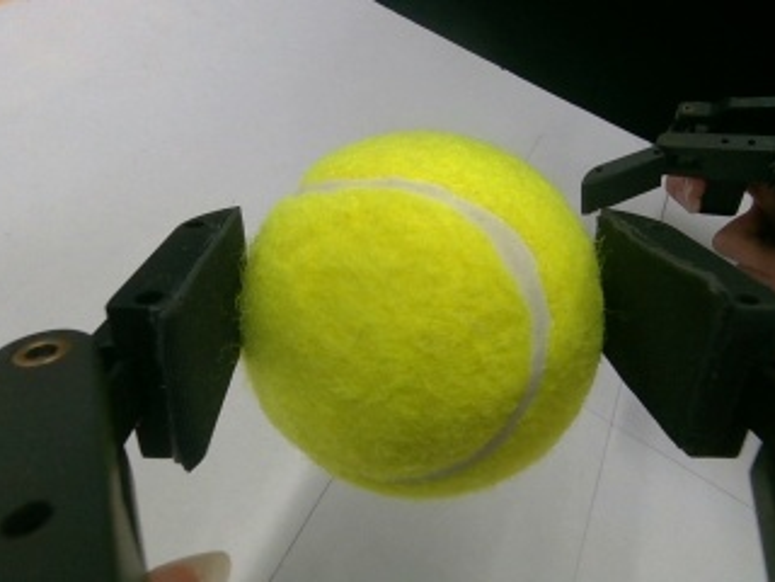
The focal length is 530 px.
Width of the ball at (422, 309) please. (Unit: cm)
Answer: 6.7 cm.
